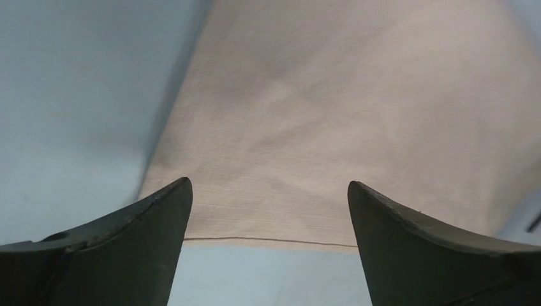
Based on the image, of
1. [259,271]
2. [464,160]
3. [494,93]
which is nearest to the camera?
[259,271]

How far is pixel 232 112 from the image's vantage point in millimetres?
165

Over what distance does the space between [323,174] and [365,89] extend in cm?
7.1

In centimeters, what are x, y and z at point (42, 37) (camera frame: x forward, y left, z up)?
(11.6, 9.8, 5.0)

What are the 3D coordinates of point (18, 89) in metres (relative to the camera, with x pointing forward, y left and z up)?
(0.120, 0.111, 0.029)

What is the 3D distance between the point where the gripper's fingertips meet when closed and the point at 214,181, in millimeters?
48

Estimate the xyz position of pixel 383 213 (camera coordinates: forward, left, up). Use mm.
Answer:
(102, -42, -22)

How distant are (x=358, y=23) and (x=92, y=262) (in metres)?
0.183

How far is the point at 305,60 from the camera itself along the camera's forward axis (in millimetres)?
170

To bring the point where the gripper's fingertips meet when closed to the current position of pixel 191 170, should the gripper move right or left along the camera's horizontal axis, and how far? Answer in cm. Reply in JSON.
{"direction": "left", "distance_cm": 4.9}

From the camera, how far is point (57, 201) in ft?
0.480

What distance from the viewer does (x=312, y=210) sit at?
0.230m

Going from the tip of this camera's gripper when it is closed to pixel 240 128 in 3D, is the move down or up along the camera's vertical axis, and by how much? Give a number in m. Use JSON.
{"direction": "up", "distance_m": 0.034}

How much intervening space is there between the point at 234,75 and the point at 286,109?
41mm

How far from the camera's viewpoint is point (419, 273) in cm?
7.8

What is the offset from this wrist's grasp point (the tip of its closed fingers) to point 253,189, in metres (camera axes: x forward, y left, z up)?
(0.048, 0.012, -0.008)

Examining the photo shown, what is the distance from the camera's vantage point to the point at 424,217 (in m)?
0.093

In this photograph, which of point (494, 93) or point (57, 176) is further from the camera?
point (494, 93)

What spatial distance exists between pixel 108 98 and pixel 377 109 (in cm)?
18.0

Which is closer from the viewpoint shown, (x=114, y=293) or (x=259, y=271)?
(x=114, y=293)

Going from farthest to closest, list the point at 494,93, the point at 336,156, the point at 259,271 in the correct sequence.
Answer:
the point at 494,93 → the point at 259,271 → the point at 336,156

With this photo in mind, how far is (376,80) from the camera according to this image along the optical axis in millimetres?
199

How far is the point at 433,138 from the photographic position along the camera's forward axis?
0.255m

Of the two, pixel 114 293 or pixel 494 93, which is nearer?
pixel 114 293

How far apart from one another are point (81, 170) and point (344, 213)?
0.663ft

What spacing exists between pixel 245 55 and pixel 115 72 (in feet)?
0.219

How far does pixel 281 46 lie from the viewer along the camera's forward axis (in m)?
0.160
